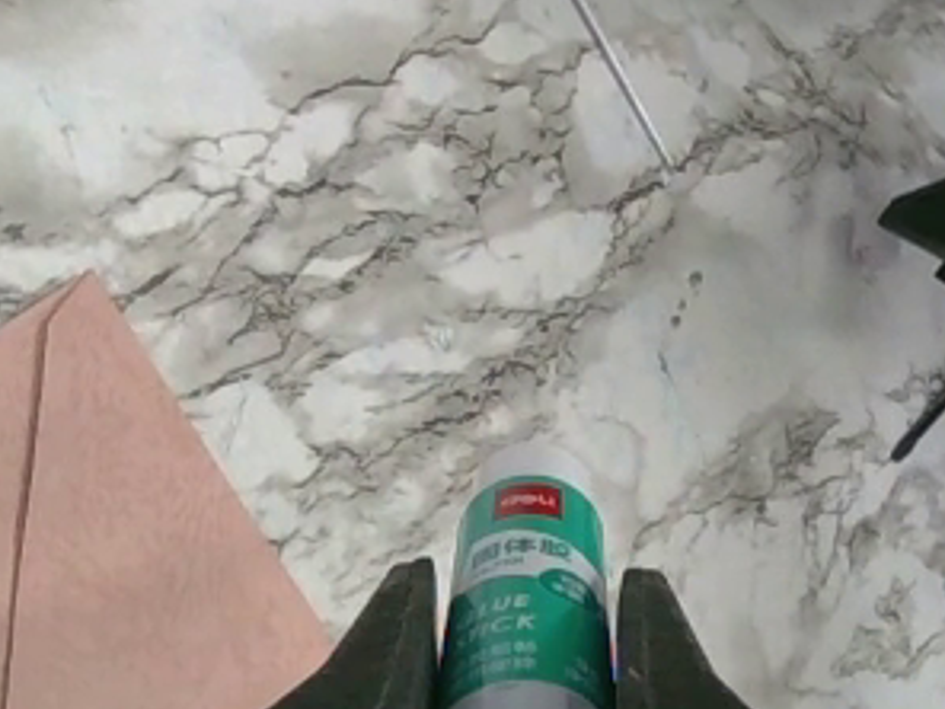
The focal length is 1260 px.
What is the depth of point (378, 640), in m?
0.12
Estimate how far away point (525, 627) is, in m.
0.12
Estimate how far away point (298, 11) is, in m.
0.32
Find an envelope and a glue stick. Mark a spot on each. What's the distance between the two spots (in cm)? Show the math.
Envelope: pixel (4, 592), depth: about 25.5 cm
Glue stick: pixel (509, 608), depth: about 12.8 cm
Offset across the image: about 11.3 cm
Depth offset = 25.5 - 12.8 = 12.7 cm
Total distance = sqrt(offset across the image^2 + depth offset^2) = sqrt(11.3^2 + 12.7^2) = 17.0 cm
